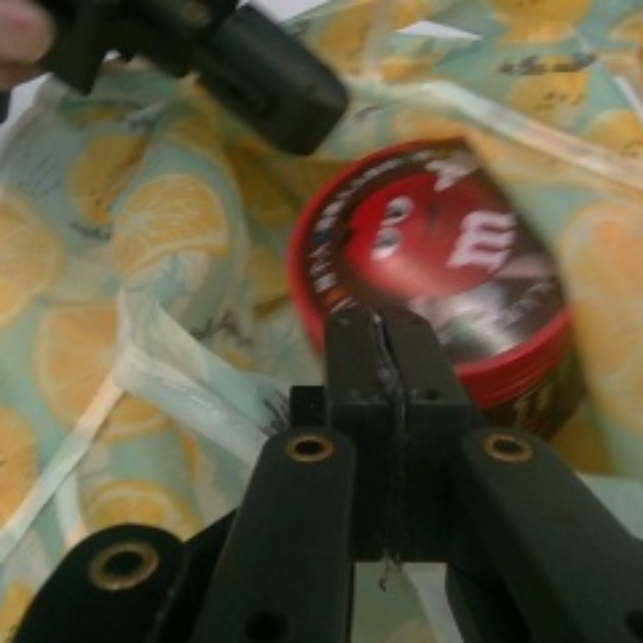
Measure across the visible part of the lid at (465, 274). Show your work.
True span ≈ 6.2 cm
Edge pixels: (305, 211), (569, 316)
Span in the image = √((569 - 305)² + (316 - 211)²) = 284 px
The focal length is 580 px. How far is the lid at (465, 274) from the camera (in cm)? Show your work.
Distance from the camera = focal length × true span / span in the image = 580 × 6.2 / 284 = 12.7 cm
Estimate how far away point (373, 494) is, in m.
0.076
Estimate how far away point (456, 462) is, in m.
0.070
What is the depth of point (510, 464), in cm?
6.7
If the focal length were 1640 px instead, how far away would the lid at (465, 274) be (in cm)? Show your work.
Distance from the camera = focal length × true span / span in the image = 1640 × 6.2 / 284 = 35.8 cm
